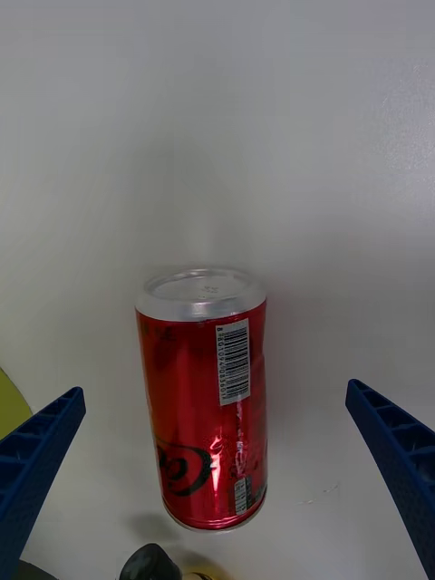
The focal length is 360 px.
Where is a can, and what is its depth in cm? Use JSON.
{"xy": [207, 398], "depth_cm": 13.0}
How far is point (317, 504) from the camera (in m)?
0.195
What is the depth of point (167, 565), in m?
0.207
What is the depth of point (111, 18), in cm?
14.6
